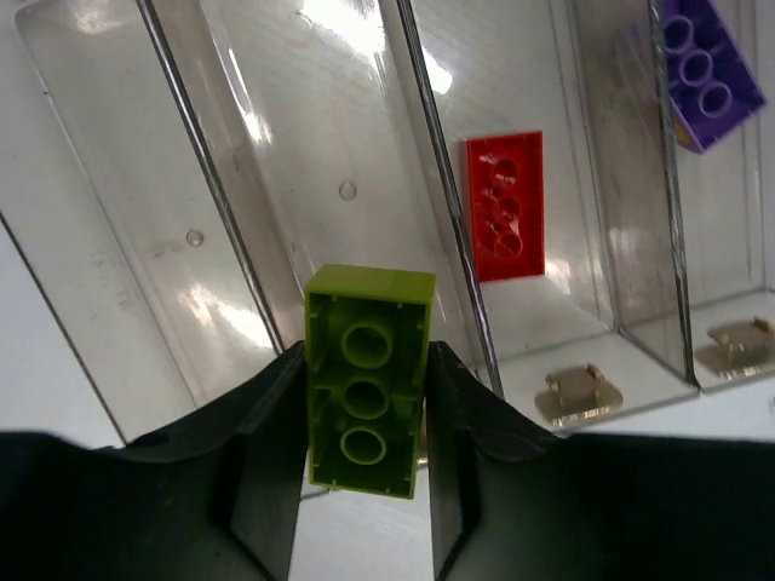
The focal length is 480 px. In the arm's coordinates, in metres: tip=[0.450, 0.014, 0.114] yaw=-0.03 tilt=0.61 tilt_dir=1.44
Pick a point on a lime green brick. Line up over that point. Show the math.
Lime green brick: pixel (367, 393)
Going straight down, the gripper lands at: (364, 352)
Error right in the picture ≈ 0.000 m
Error up in the picture ≈ -0.006 m
Picture right, in the arm's axes = (cos(yaw), sin(yaw)) = (cos(-0.03), sin(-0.03)) = (1.000, -0.030)
Picture up, in the arm's axes = (-sin(yaw), cos(yaw)) = (0.030, 1.000)
Move = error right * picture right + error up * picture up = 0.000 * (1.000, -0.030) + (-0.006) * (0.030, 1.000) = (0.000, -0.006) m
Target = tip + move = (0.450, 0.014) + (0.000, -0.006) = (0.450, 0.008) m
Distance to move = sqrt(0.000^2 + (-0.006)^2) = 0.006 m
Lined up to begin with (within 0.02 m)? 0.006 < 0.02, so yes
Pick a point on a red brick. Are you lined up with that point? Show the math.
Red brick: pixel (506, 206)
Going straight down, the gripper lands at: (364, 352)
Error right in the picture ≈ 0.064 m
Error up in the picture ≈ 0.039 m
Picture right, in the arm's axes = (cos(yaw), sin(yaw)) = (cos(-0.03), sin(-0.03)) = (1.000, -0.030)
Picture up, in the arm's axes = (-sin(yaw), cos(yaw)) = (0.030, 1.000)
Move = error right * picture right + error up * picture up = 0.064 * (1.000, -0.030) + 0.039 * (0.030, 1.000) = (0.065, 0.037) m
Target = tip + move = (0.450, 0.014) + (0.065, 0.037) = (0.515, 0.051) m
Distance to move = sqrt(0.065^2 + 0.037^2) = 0.075 m
Lined up (within 0.02 m)? 0.075 >= 0.02, so no
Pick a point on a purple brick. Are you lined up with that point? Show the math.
Purple brick: pixel (702, 68)
Going straight down, the gripper lands at: (364, 352)
Error right in the picture ≈ 0.140 m
Error up in the picture ≈ 0.095 m
Picture right, in the arm's axes = (cos(yaw), sin(yaw)) = (cos(-0.03), sin(-0.03)) = (1.000, -0.030)
Picture up, in the arm's axes = (-sin(yaw), cos(yaw)) = (0.030, 1.000)
Move = error right * picture right + error up * picture up = 0.140 * (1.000, -0.030) + 0.095 * (0.030, 1.000) = (0.143, 0.091) m
Target = tip + move = (0.450, 0.014) + (0.143, 0.091) = (0.593, 0.105) m
Distance to move = sqrt(0.143^2 + 0.091^2) = 0.169 m
Lined up (within 0.02 m)? 0.169 >= 0.02, so no
